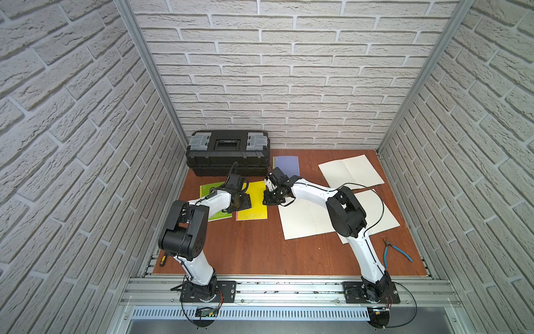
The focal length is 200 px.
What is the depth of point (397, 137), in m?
1.113
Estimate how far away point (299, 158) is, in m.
1.183
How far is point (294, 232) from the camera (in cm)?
90.4
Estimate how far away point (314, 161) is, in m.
1.179
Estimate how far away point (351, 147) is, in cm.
126.9
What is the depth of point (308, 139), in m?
1.220
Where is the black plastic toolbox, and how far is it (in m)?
(212, 152), 0.971 m
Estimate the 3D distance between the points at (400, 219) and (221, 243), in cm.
83.3
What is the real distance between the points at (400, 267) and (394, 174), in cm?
51.9
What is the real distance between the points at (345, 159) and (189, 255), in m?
0.982
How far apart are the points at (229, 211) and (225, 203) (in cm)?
23.0
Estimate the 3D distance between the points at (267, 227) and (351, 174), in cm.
55.1
